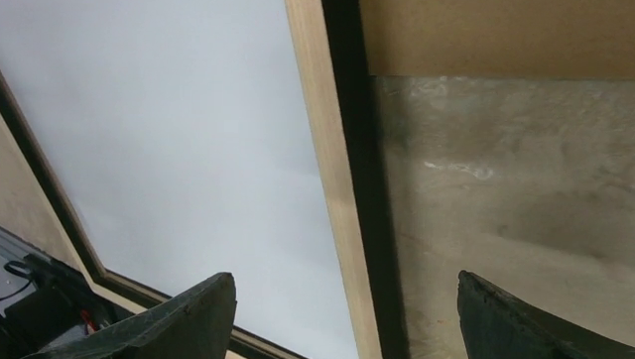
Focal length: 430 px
<question>The surface at x=501, y=280 and the surface at x=390, y=326: which of them is farther from the lens?</question>
<answer>the surface at x=390, y=326</answer>
<question>What's the depth of the surface at x=419, y=258 in this frame?</question>
<answer>~187 millimeters</answer>
<question>Estimate the distance that separates the surface at x=459, y=157 and the surface at x=390, y=326.</question>
<answer>~92 millimeters</answer>
<question>distance camera the surface at x=453, y=86</question>
<answer>~145 millimeters</answer>
<question>Which is at a greater distance from the camera, the surface at x=459, y=157 or the surface at x=367, y=289?</question>
<answer>the surface at x=367, y=289</answer>
<question>Estimate the distance from the camera to the surface at x=485, y=194.</question>
<answer>~155 millimeters</answer>
<question>How far would I have to move to get from the surface at x=419, y=258 to the surface at x=453, y=86 in a straight line?</question>
<answer>~79 millimeters</answer>
